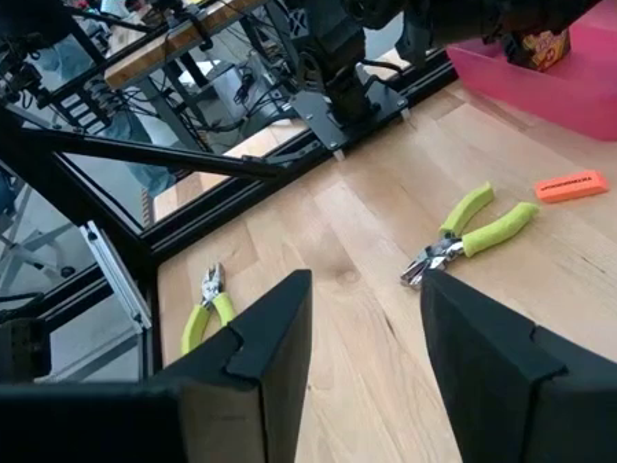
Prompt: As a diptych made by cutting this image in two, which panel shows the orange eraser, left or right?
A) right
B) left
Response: A

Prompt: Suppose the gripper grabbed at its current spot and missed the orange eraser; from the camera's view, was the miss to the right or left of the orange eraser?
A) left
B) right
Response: A

